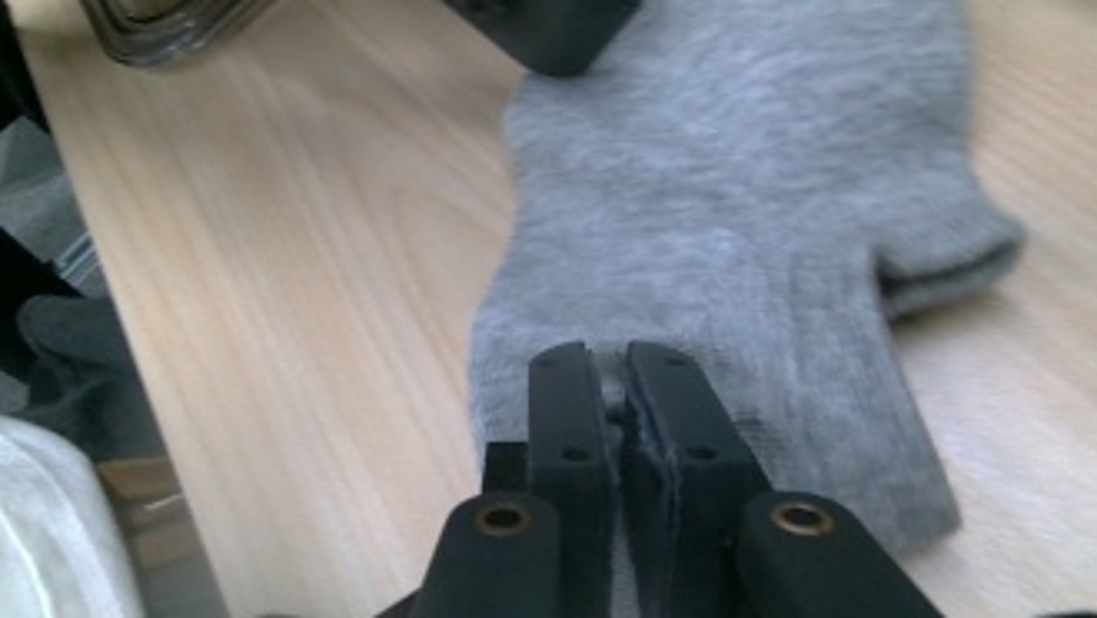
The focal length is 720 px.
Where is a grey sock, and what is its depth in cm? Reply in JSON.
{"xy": [759, 214], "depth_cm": 9.7}
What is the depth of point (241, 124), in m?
0.180
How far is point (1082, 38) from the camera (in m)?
0.112
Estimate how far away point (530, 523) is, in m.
0.065
